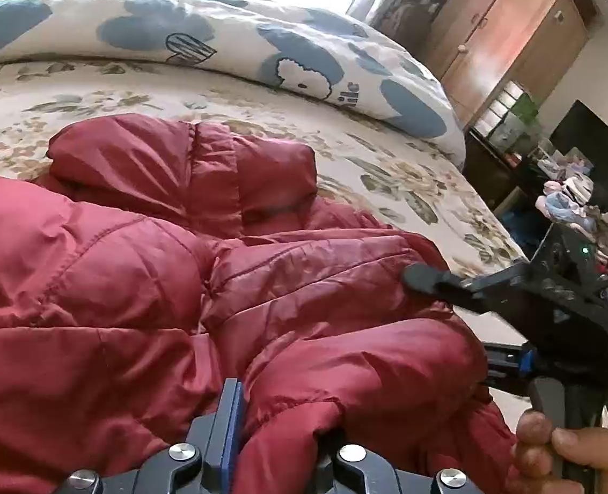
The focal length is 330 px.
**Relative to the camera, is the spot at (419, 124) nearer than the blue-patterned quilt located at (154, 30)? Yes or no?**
no

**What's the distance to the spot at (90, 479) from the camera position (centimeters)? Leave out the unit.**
5.2

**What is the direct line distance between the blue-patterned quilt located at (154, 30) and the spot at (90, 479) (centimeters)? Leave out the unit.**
65.0

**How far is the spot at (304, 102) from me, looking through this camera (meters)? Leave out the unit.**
0.627

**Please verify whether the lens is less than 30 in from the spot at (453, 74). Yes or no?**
no

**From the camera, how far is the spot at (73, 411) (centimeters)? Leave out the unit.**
9.2

